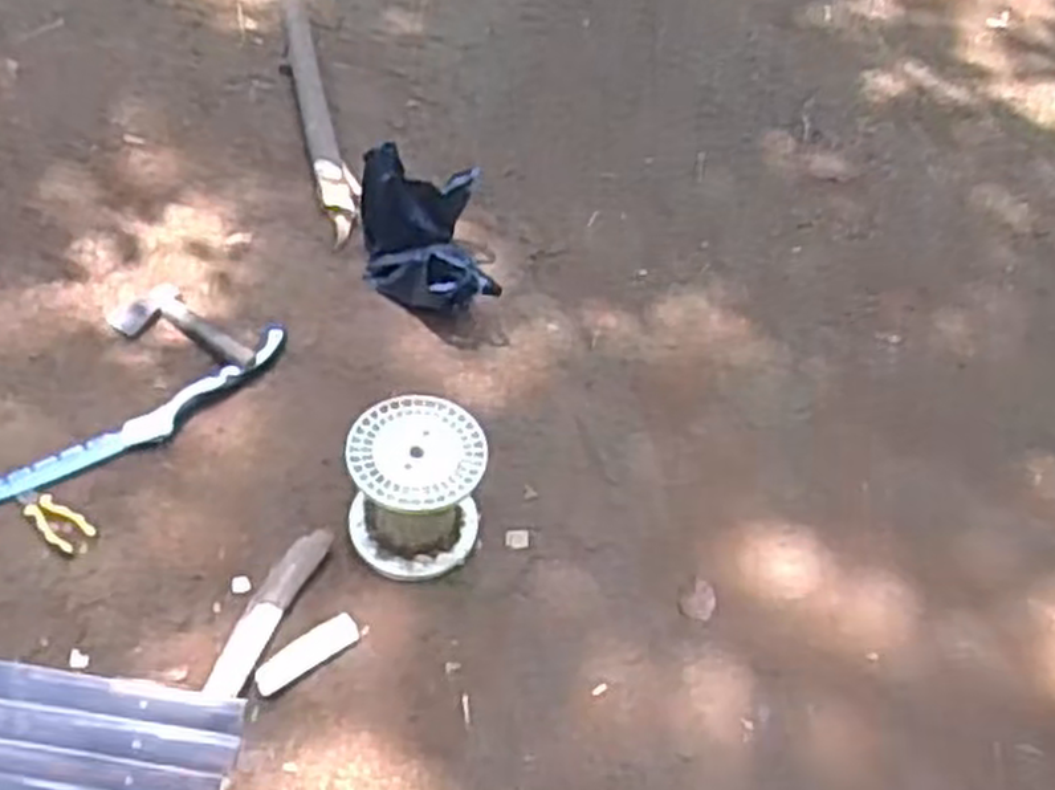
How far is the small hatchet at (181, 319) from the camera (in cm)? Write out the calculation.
Edges: (107, 315), (253, 352)
Physical size ≈ 25.4 cm
Apparent size = √((253 - 107)² + (352 - 315)²) = 151 px
Focal length ≈ 1050 px
Depth = focal length × physical size / apparent size = 1050 × 25.4 / 151 = 176.6 cm
